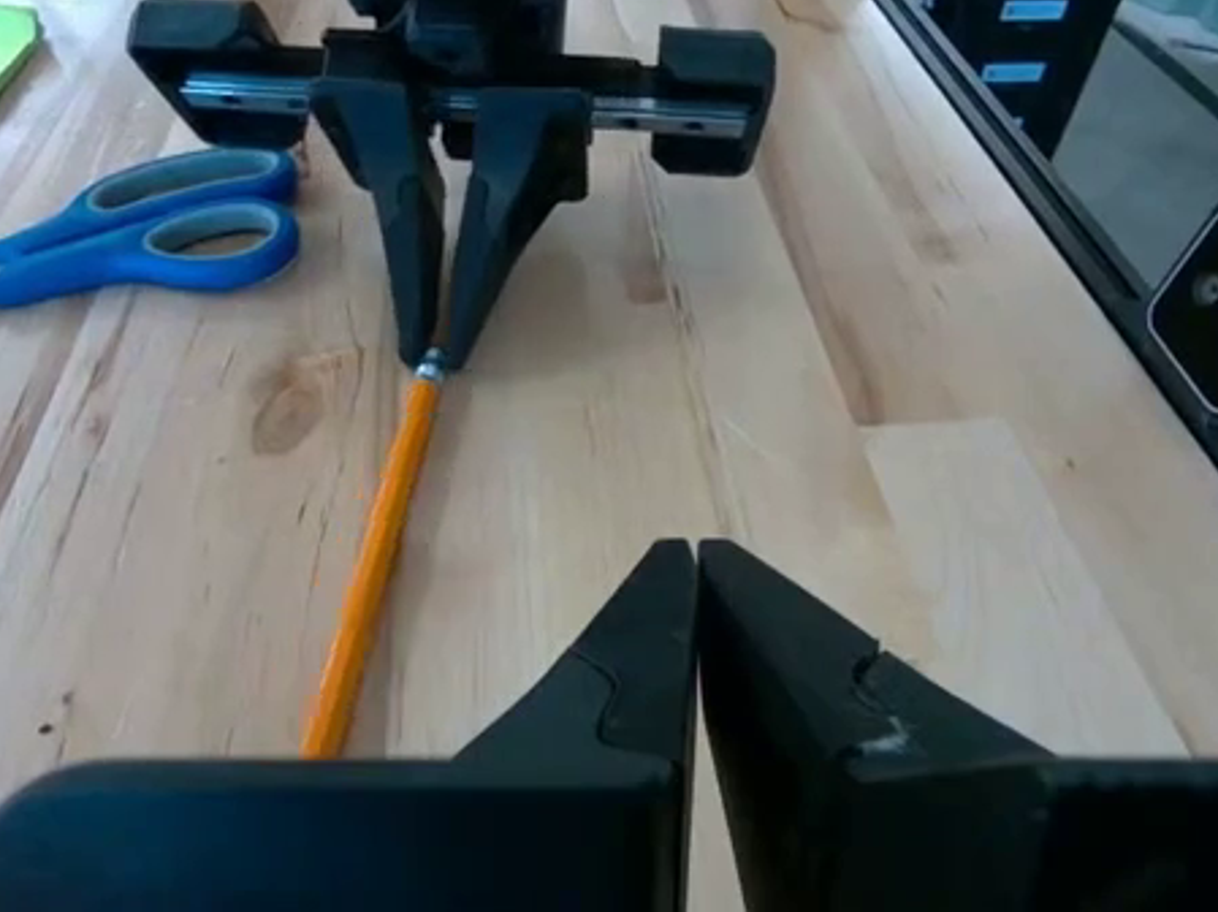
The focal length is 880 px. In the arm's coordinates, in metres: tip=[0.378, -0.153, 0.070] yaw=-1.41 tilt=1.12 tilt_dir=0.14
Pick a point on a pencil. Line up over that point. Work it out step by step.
Pencil: pixel (362, 603)
Spot straight below the gripper: (670, 833)
Offset right in the picture: about -0.067 m
Offset up in the picture: about 0.047 m
Picture right, in the arm's axes = (cos(yaw), sin(yaw)) = (cos(-1.41), sin(-1.41)) = (0.160, -0.987)
Picture up, in the arm's axes = (-sin(yaw), cos(yaw)) = (0.987, 0.160)
Move = offset right * picture right + offset up * picture up = -0.067 * (0.160, -0.987) + 0.047 * (0.987, 0.160) = (0.036, 0.074) m
Goal = tip + move = (0.378, -0.153) + (0.036, 0.074) = (0.414, -0.079) m
Distance to move = sqrt(0.036^2 + 0.074^2) = 0.082 m
Lined up to begin with (within 0.02 m)? 0.082 >= 0.02, so no
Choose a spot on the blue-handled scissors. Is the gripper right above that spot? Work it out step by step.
Blue-handled scissors: pixel (180, 202)
Spot straight below the gripper: (670, 833)
Offset right in the picture: about -0.155 m
Offset up in the picture: about 0.190 m
Picture right, in the arm's axes = (cos(yaw), sin(yaw)) = (cos(-1.41), sin(-1.41)) = (0.160, -0.987)
Picture up, in the arm's axes = (-sin(yaw), cos(yaw)) = (0.987, 0.160)
Move = offset right * picture right + offset up * picture up = -0.155 * (0.160, -0.987) + 0.190 * (0.987, 0.160) = (0.163, 0.183) m
Goal = tip + move = (0.378, -0.153) + (0.163, 0.183) = (0.541, 0.030) m
Distance to move = sqrt(0.163^2 + 0.183^2) = 0.245 m
Lined up (within 0.02 m)? 0.245 >= 0.02, so no
